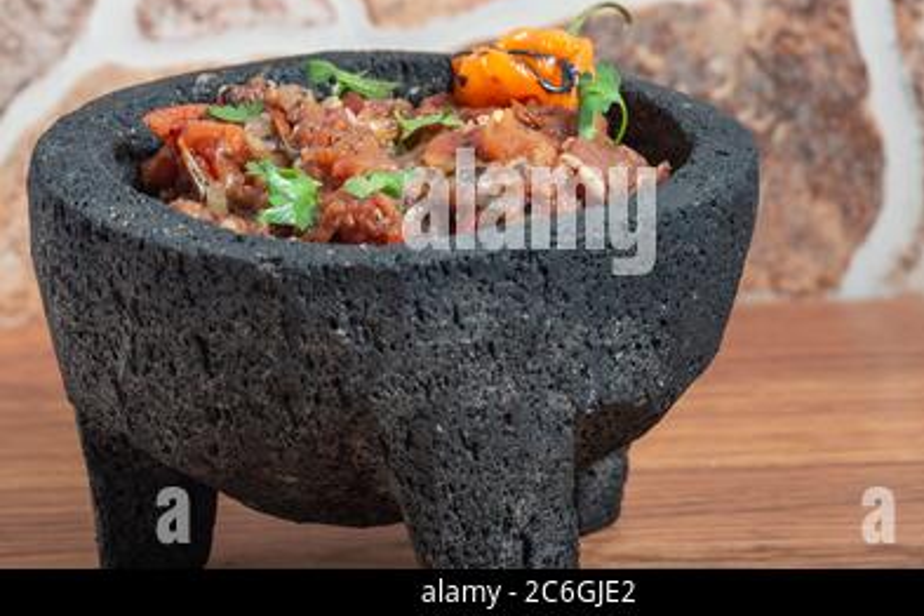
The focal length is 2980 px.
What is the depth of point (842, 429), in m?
0.961
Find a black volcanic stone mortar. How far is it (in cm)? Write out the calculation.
Position in the image: (375, 344)
Opposite edges: (57, 344), (720, 337)
Size in pixels = √((720 − 57)² + (344 − 337)²) = 663 px
Real size ≈ 16.7 cm
Depth = focal length × real size ÷ size in pixels = 2980 × 16.7 ÷ 663 = 75.1 cm
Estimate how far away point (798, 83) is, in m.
1.083
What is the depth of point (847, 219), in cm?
110.4
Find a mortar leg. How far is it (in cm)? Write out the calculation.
Position in the image: (487, 480)
Opposite edges: (382, 422), (577, 530)
Size in pixels = √((577 − 382)² + (530 − 422)²) = 223 px
Real size ≈ 5.6 cm
Depth = focal length × real size ÷ size in pixels = 2980 × 5.6 ÷ 223 = 74.8 cm
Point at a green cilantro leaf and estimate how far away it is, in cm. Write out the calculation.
Position in the image: (349, 81)
Opposite edges: (306, 69), (391, 92)
Size in pixels = √((391 − 306)² + (92 − 69)²) = 88 px
Real size ≈ 2.5 cm
Depth = focal length × real size ÷ size in pixels = 2980 × 2.5 ÷ 88 = 84.7 cm
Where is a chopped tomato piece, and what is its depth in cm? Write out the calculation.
Position in the image: (175, 118)
Opposite edges: (149, 128), (208, 109)
Size in pixels = √((208 − 149)² + (128 − 109)²) = 62 px
Real size ≈ 1.7 cm
Depth = focal length × real size ÷ size in pixels = 2980 × 1.7 ÷ 62 = 81.7 cm
